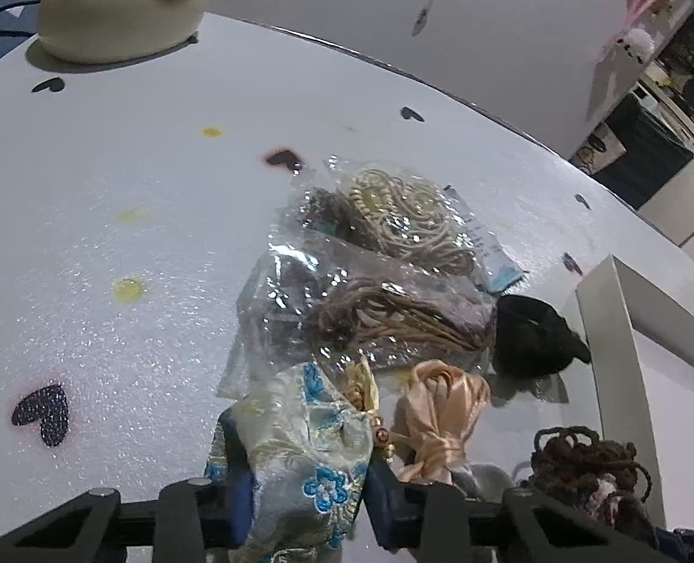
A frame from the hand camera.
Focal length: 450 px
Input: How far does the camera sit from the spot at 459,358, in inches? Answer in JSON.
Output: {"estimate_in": 10.0}
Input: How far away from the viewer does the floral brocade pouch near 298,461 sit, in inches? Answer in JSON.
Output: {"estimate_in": 4.3}
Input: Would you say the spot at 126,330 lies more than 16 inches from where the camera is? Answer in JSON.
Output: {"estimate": false}
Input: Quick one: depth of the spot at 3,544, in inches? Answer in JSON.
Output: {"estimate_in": 2.0}
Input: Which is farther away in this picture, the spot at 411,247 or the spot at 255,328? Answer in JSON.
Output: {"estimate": "spot at 411,247"}
